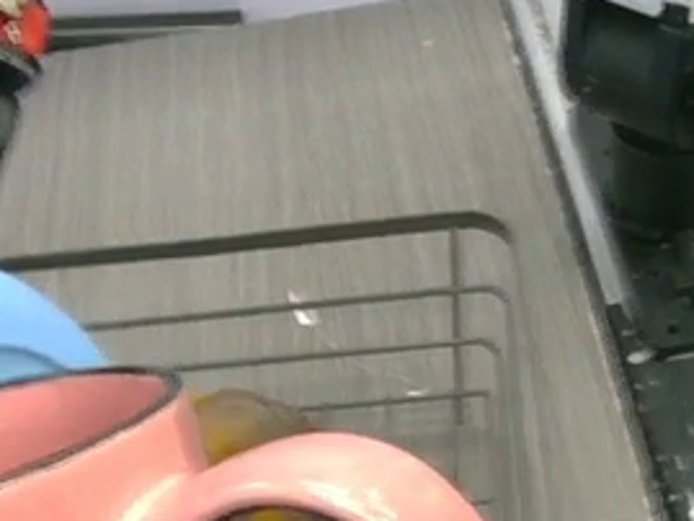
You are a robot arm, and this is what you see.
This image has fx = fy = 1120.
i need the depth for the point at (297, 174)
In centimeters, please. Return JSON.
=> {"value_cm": 68.8}
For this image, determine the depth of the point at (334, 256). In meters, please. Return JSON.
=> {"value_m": 0.632}
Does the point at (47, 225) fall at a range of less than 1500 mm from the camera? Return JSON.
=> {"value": true}
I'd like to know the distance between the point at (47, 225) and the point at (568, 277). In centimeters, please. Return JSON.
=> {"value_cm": 31.0}
